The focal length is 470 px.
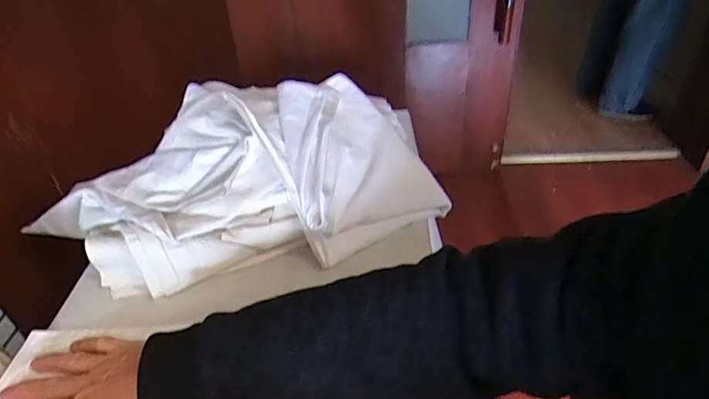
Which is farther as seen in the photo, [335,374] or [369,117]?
[369,117]

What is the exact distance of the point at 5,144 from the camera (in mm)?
617

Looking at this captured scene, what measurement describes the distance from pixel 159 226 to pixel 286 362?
0.732 feet

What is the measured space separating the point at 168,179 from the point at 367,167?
0.235m

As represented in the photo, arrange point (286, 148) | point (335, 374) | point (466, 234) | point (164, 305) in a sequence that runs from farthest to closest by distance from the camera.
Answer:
point (466, 234), point (286, 148), point (164, 305), point (335, 374)

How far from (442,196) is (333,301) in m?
0.262

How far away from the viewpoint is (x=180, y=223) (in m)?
0.504

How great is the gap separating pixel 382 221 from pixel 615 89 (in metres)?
2.029

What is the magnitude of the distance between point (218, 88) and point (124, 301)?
12.98 inches

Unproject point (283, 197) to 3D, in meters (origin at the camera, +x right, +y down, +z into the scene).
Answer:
(-0.079, -0.002, 0.526)

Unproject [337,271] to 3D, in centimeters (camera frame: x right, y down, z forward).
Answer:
(-1.8, 7.8, 50.8)

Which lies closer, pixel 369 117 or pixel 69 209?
pixel 69 209

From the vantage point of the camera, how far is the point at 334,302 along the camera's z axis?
0.365 meters

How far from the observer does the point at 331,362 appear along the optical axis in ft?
1.160

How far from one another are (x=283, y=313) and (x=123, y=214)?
9.92 inches

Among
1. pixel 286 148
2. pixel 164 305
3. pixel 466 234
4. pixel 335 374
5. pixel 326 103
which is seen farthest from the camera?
pixel 466 234

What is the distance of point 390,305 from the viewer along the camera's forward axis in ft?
1.157

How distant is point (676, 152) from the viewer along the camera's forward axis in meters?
1.827

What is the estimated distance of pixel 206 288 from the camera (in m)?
0.494

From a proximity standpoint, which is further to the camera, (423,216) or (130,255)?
(423,216)

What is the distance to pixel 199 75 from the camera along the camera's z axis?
152.0 centimetres

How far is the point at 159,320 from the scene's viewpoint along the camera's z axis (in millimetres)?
471

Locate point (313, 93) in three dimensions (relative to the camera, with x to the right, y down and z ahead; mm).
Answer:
(-54, -139, 614)
